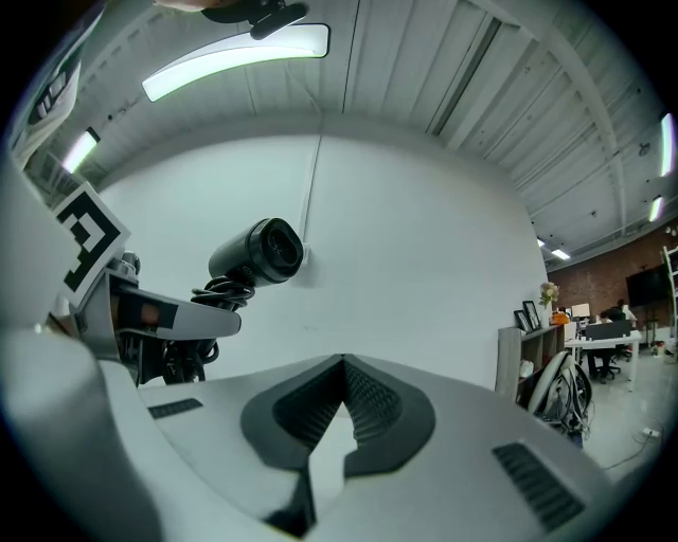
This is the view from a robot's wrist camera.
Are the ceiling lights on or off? Switched on
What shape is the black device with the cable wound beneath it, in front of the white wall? It is shaped like a cylinder with rounded edges.
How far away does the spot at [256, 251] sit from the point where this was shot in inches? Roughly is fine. 5 inches
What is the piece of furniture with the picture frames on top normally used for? It is a shelf unit, normally used for storing and displaying things.
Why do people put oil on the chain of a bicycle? Oil reduces friction and helps keep the chain from wearing out and rusting.
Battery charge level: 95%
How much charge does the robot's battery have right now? The robot's battery is at 95%.
